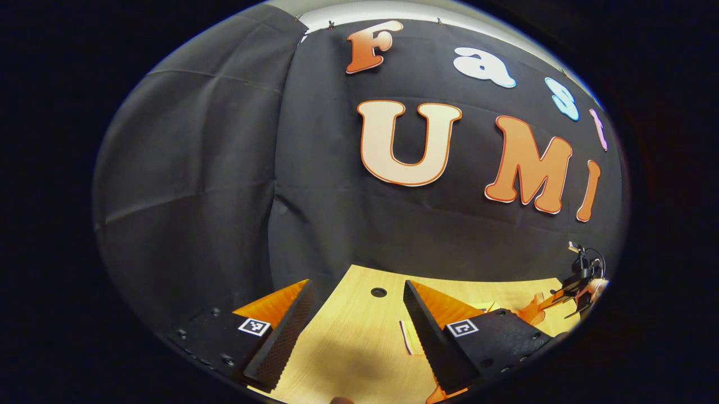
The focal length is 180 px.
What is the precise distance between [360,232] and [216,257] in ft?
1.709

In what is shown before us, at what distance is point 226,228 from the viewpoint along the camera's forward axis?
428 mm

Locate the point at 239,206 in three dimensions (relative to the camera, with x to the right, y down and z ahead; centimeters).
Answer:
(-36.9, -0.4, 46.4)

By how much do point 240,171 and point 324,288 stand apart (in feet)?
2.032

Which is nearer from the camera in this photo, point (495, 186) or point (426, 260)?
point (495, 186)

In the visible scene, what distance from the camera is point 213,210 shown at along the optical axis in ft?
1.257

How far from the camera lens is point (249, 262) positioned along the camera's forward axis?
0.525m

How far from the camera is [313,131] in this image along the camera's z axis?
0.546m

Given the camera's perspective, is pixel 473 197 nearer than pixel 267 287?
Yes

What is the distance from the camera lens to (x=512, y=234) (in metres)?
0.464

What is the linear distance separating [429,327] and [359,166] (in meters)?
0.569

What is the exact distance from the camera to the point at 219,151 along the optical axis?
359 mm

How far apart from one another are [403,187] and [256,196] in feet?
1.576

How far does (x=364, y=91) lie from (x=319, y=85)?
0.548ft

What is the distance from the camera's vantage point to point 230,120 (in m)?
0.349

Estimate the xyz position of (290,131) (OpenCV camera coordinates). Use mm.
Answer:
(-235, -294, 530)

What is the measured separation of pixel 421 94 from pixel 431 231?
52.0cm

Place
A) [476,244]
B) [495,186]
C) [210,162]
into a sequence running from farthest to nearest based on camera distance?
[476,244], [495,186], [210,162]

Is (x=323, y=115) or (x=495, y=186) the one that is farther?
(x=323, y=115)

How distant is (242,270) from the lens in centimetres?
49.4

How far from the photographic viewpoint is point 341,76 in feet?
1.643

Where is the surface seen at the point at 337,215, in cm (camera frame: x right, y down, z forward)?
(-7.8, 3.3, 63.6)

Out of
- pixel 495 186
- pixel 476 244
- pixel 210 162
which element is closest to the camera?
pixel 210 162
